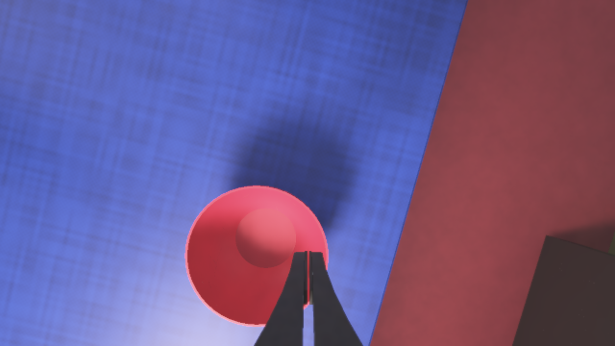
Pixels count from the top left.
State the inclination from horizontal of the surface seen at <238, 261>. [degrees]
44°.
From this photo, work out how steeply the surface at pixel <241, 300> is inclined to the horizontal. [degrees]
70°.
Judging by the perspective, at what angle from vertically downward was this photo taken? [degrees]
3°.
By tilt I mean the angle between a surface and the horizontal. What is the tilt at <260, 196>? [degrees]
56°.
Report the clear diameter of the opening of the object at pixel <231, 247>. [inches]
3 in.
